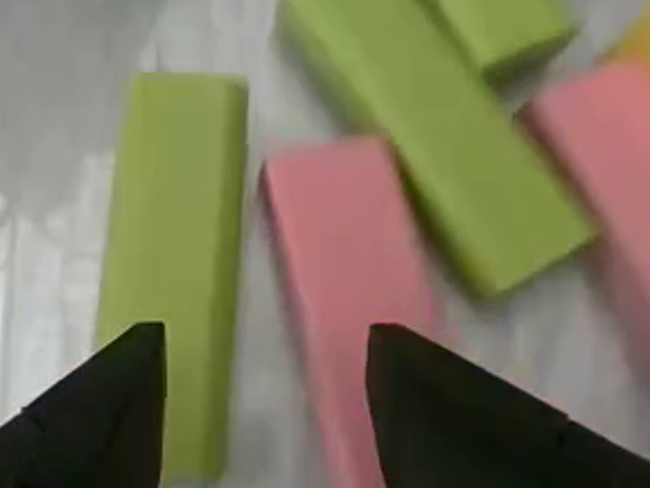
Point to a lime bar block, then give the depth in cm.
(177, 260), 13.3 cm
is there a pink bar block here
Yes.
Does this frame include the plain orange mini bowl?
No.
